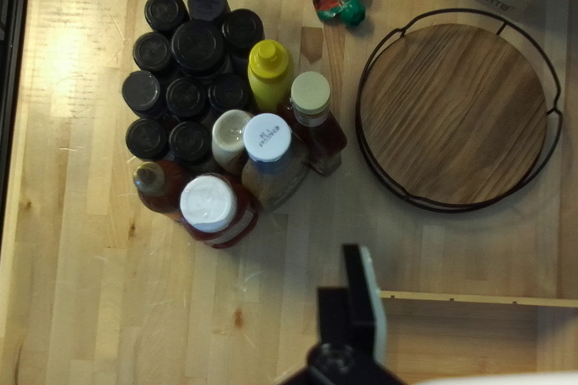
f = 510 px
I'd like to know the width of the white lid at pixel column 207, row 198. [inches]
Roughly 2 in

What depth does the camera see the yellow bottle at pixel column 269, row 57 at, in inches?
Roughly 20 in

